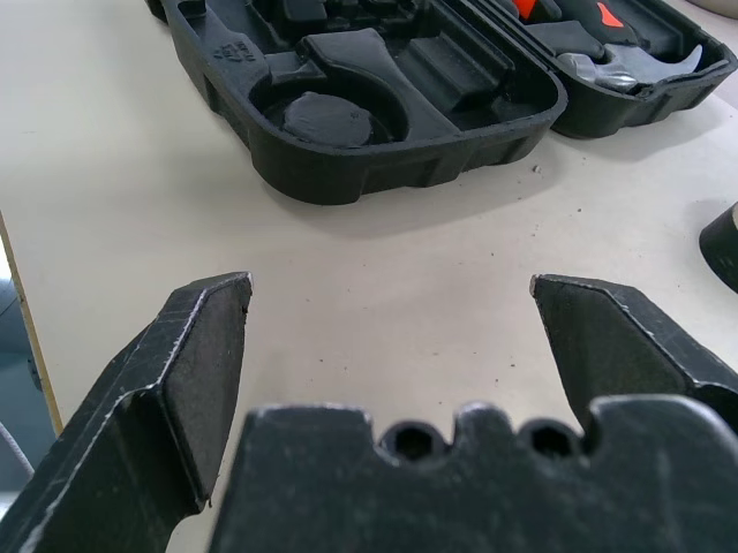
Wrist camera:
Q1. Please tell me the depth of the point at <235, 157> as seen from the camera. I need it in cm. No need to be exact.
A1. Estimated at 17cm.

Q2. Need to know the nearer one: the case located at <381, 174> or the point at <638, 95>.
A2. That's the case located at <381, 174>.

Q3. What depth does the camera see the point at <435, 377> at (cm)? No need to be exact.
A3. 13cm, roughly.

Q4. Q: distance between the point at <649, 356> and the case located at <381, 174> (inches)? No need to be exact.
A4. I'd say 4in.

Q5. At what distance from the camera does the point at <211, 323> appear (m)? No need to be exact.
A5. 0.08m, roughly.

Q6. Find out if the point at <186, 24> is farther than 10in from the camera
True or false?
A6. False.

